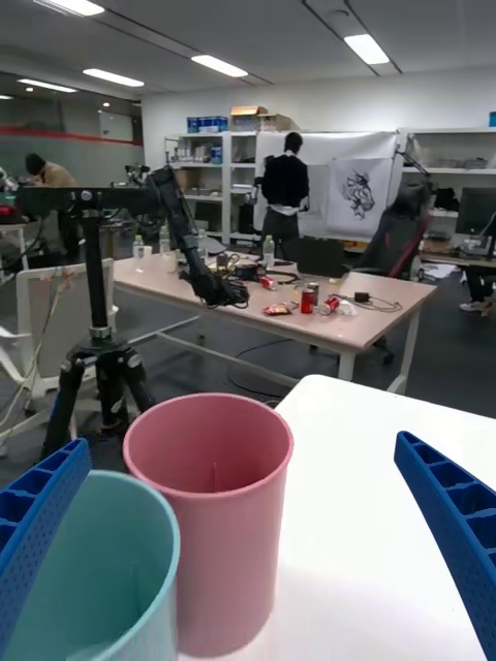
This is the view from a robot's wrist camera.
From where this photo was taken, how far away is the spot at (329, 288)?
Roughly 2.13m.
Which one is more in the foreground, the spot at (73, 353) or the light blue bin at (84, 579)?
The light blue bin at (84, 579).
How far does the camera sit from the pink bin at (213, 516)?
Roughly 0.33m.
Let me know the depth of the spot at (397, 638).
Roughly 0.43m.
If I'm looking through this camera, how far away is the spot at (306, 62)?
Roughly 5.65m.
